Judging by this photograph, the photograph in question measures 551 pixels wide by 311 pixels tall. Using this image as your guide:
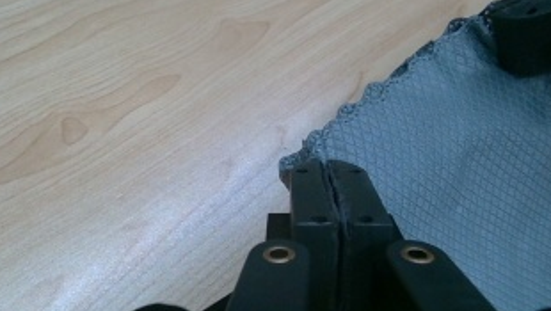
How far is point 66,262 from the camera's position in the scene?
0.495 ft

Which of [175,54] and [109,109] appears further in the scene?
[175,54]

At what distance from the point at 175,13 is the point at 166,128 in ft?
0.269

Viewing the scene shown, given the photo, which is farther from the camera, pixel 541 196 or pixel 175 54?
pixel 175 54

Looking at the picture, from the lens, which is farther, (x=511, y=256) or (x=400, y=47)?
(x=400, y=47)

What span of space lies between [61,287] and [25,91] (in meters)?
0.099

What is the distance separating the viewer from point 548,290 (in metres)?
0.162

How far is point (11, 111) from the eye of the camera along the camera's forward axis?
182 mm

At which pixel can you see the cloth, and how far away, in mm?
(479, 180), 138 mm

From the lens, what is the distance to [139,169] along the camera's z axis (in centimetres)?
17.6

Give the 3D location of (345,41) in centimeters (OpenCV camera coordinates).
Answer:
(4.3, -7.0, 23.8)

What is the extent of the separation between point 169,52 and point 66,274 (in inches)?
4.86

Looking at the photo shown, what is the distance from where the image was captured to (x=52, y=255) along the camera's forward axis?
0.497 feet

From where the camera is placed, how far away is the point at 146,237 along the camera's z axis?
0.525 ft

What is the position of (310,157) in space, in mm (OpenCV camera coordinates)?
(9, 1, 105)

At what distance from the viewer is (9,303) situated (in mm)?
141

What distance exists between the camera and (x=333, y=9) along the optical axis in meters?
0.252

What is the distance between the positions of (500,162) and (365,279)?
0.097m
